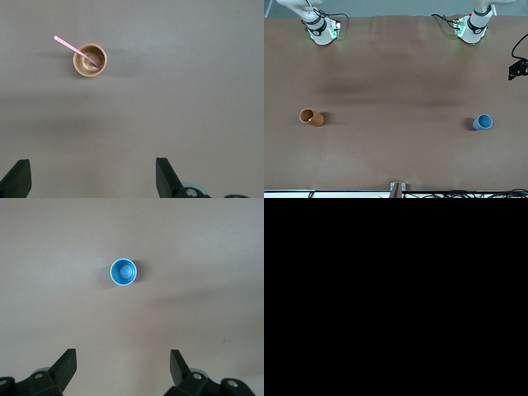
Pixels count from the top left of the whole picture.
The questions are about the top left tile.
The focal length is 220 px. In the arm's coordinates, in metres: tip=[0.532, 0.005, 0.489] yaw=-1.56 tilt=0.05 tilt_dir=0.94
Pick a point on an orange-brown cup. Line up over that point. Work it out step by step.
Orange-brown cup: pixel (89, 59)
Going straight down, the gripper lands at: (108, 89)
Gap right in the image ≈ -0.048 m
Gap up in the image ≈ 0.089 m
Image right, in the arm's axes = (cos(yaw), sin(yaw)) = (cos(-1.56), sin(-1.56)) = (0.011, -1.000)
Image up, in the arm's axes = (-sin(yaw), cos(yaw)) = (1.000, 0.011)
Move = gap right · image right + gap up · image up = -0.048 · (0.011, -1.000) + 0.089 · (1.000, 0.011) = (0.088, 0.049) m
New position = tip + move = (0.532, 0.005) + (0.088, 0.049) = (0.620, 0.054) m
Distance to move = √(0.088² + 0.049²) = 0.101 m
Lined up already (within 0.02 m)? 0.101 ≥ 0.02, so no
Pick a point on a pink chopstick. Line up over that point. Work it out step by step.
Pink chopstick: pixel (74, 49)
Going straight down, the gripper lands at: (108, 89)
Gap right in the image ≈ -0.075 m
Gap up in the image ≈ 0.110 m
Image right, in the arm's axes = (cos(yaw), sin(yaw)) = (cos(-1.56), sin(-1.56)) = (0.011, -1.000)
Image up, in the arm's axes = (-sin(yaw), cos(yaw)) = (1.000, 0.011)
Move = gap right · image right + gap up · image up = -0.075 · (0.011, -1.000) + 0.110 · (1.000, 0.011) = (0.109, 0.076) m
New position = tip + move = (0.532, 0.005) + (0.109, 0.076) = (0.641, 0.081) m
Distance to move = √(0.109² + 0.076²) = 0.133 m
Lined up already (within 0.02 m)? 0.133 ≥ 0.02, so no
